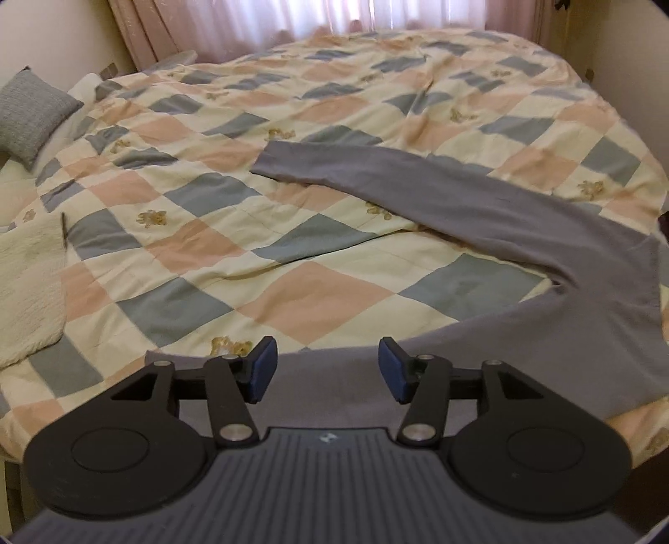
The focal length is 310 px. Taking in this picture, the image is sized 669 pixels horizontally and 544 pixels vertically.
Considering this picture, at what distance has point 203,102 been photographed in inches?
32.04

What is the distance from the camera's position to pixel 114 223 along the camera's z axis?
1.762 feet

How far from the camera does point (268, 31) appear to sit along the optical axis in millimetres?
1406

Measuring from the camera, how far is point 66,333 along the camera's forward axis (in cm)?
39.3

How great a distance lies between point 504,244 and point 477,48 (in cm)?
92.7

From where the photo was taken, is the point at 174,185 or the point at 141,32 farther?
the point at 141,32

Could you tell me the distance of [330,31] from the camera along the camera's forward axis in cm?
143.6

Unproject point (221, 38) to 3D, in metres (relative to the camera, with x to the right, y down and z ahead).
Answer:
(-0.630, -1.347, 1.395)

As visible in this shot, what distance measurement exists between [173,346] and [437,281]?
40.3 centimetres

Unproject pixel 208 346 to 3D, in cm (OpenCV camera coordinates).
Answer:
(-17.6, 11.5, 42.3)

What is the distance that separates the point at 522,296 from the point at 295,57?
3.399ft

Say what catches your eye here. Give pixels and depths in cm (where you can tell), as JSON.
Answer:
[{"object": "grey pillow", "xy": [29, 113]}, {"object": "grey long-sleeved garment", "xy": [522, 234], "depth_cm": 42.5}, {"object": "checkered quilt", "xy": [292, 234], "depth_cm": 52.3}, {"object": "cream blanket", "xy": [25, 289]}]

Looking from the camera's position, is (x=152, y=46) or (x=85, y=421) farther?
(x=152, y=46)

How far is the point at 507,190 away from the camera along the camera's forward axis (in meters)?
0.495

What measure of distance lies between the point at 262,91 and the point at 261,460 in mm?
969

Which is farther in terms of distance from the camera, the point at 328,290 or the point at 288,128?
the point at 288,128

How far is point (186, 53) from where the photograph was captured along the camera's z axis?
1.373 metres

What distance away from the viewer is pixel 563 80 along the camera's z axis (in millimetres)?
683
